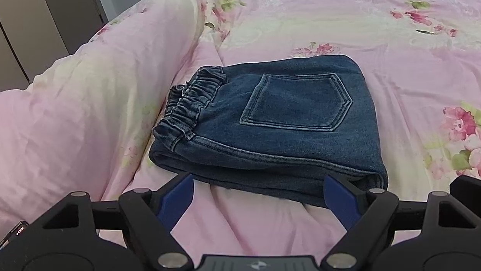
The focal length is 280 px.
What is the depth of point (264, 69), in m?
0.474
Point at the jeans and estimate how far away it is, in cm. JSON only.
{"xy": [268, 128], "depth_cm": 35.7}
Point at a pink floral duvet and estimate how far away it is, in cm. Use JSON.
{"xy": [458, 71], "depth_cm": 45.7}
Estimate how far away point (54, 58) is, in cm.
176.1
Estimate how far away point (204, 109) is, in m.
0.393
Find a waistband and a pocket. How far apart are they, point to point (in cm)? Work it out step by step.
Waistband: pixel (187, 101), depth ≈ 39.9 cm
Pocket: pixel (315, 102), depth ≈ 41.0 cm
Gap across the image ≈ 18.5 cm
Depth gap = 41.0 − 39.9 = 1.1 cm
Total distance = √(gap across the image² + depth gap²) = √(18.5² + 1.1²) = 18.5 cm
